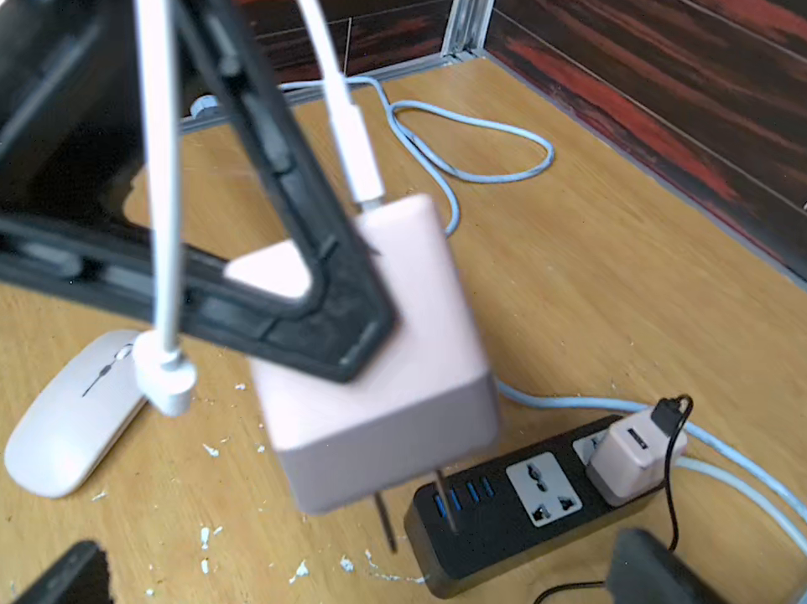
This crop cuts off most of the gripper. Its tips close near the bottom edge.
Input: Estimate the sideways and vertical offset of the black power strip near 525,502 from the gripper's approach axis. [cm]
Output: 9.6 cm right, 18.1 cm down
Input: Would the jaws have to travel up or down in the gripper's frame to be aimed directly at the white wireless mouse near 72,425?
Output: down
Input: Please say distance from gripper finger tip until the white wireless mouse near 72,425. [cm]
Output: 30.2 cm
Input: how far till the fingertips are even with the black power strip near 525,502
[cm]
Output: 16.7 cm
